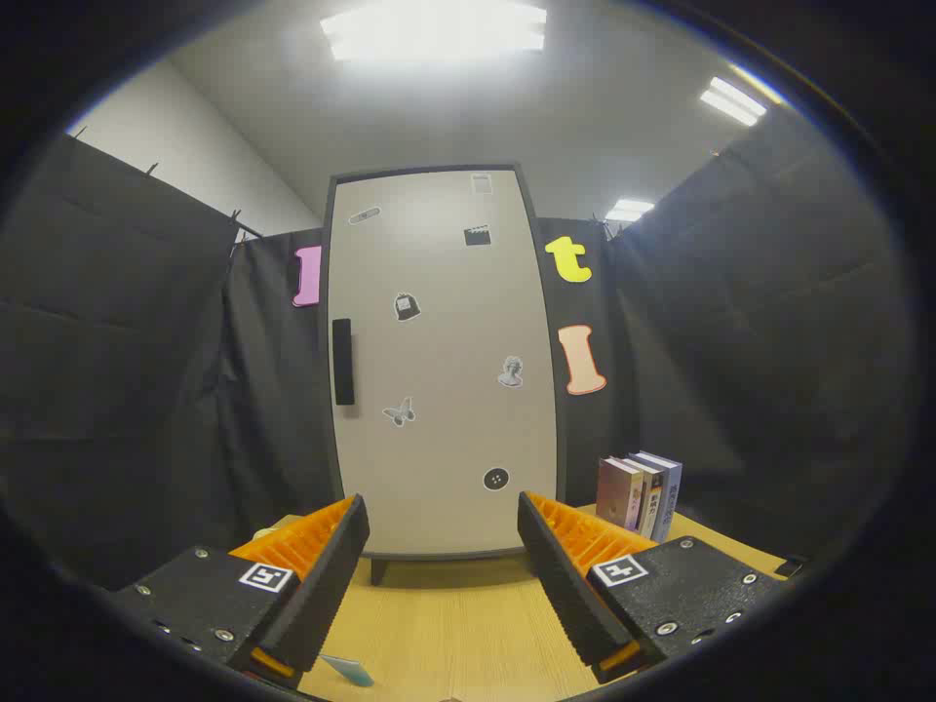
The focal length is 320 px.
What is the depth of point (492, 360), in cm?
46.1
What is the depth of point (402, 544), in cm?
45.7
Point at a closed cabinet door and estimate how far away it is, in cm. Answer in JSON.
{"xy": [441, 371], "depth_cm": 46.6}
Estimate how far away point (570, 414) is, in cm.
112.3
